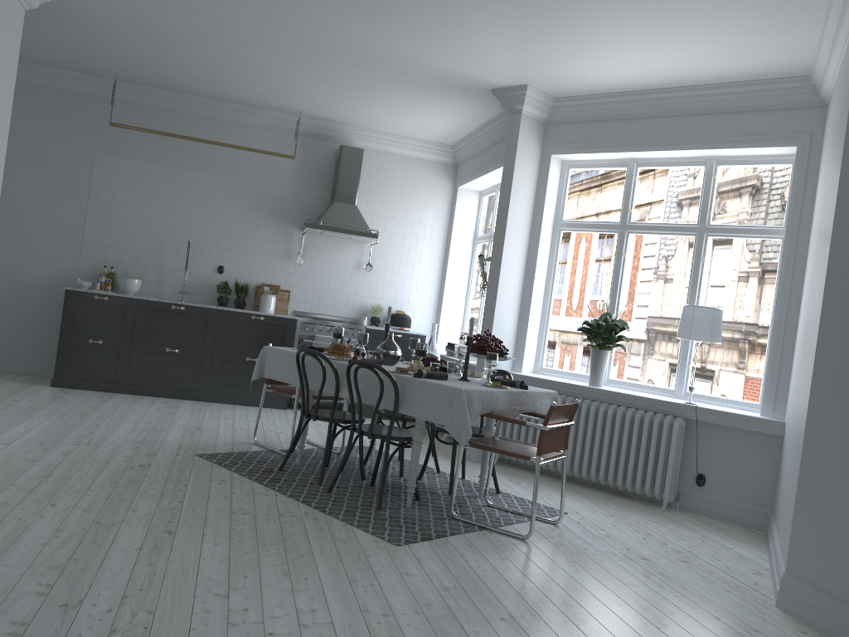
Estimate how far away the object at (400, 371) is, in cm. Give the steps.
Edges: (387, 369), (414, 372)
Actual size ≈ 18.1 cm
Apparent size = √((414 - 387)² + (372 - 369)²) = 27 px
Focal length ≈ 740 px
Depth = focal length · actual size / apparent size = 740 · 18.1 / 27 = 496.1 cm
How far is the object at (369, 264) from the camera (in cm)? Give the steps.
Edges: (373, 243), (366, 271)
Actual size ≈ 35.2 cm
Apparent size = √((373 - 366)² + (271 - 243)²) = 29 px
Depth = focal length · actual size / apparent size = 740 · 35.2 / 29 = 898.2 cm
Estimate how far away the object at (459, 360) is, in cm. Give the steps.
Edges: (464, 345), (457, 375)
Actual size ≈ 22.3 cm
Apparent size = √((464 - 457)² + (375 - 345)²) = 31 px
Depth = focal length · actual size / apparent size = 740 · 22.3 / 31 = 532.3 cm
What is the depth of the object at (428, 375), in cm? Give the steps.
Edges: (413, 373), (448, 376)
Actual size ≈ 22.3 cm
Apparent size = √((448 - 413)² + (376 - 373)²) = 35 px
Depth = focal length · actual size / apparent size = 740 · 22.3 / 35 = 471.5 cm
